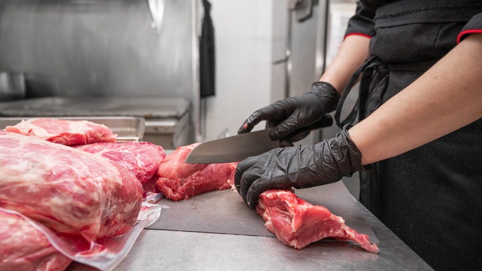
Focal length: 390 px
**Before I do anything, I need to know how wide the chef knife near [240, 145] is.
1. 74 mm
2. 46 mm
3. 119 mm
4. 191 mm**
2

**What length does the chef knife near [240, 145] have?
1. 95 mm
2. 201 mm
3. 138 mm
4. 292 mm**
4

